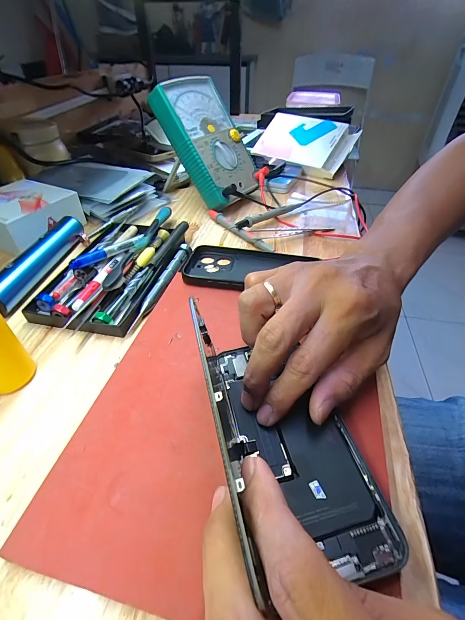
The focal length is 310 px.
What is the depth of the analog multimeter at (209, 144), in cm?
43.0
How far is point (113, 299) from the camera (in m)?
0.310
